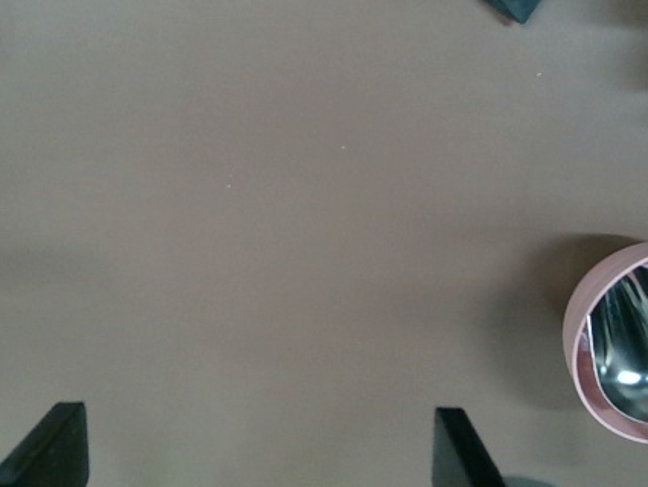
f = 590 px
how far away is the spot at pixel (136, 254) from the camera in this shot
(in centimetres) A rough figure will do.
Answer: I'd estimate 59 centimetres.
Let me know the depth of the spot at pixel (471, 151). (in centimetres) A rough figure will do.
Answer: Roughly 57 centimetres.
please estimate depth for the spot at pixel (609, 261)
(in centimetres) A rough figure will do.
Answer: It's 56 centimetres away.
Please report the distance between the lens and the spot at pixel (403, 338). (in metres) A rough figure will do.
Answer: Maybe 0.63 metres.
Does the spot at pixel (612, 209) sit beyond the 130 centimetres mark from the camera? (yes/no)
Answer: no
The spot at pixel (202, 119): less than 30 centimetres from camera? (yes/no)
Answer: no
